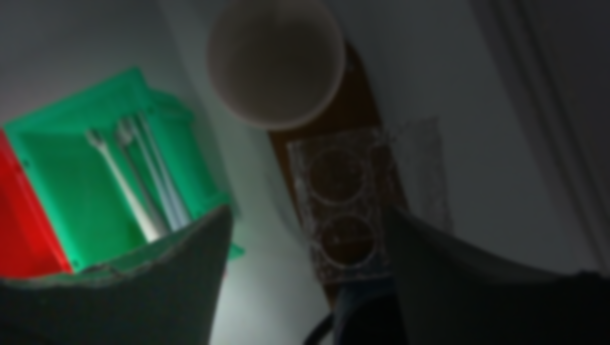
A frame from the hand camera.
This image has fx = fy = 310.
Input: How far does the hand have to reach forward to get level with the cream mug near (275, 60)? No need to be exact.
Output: 15 cm.
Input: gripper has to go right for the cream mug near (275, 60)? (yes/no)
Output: No.
